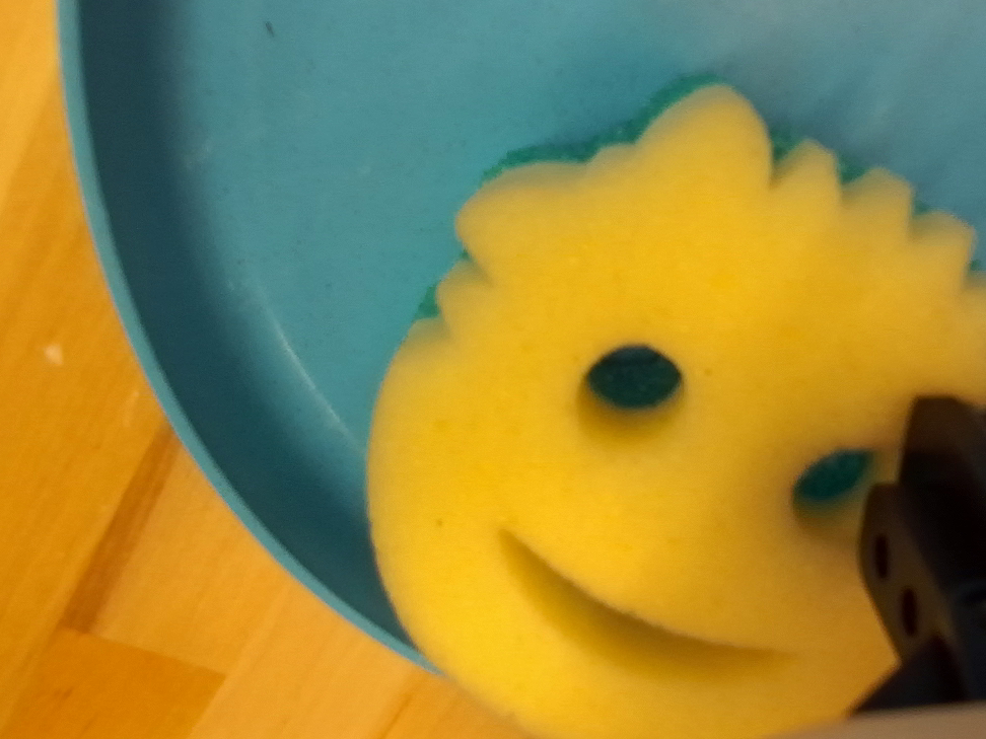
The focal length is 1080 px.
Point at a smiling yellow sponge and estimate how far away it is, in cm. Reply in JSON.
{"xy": [710, 300], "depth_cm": 14.4}
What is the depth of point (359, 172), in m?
0.168
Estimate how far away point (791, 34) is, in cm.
17.0
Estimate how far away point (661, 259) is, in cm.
14.2
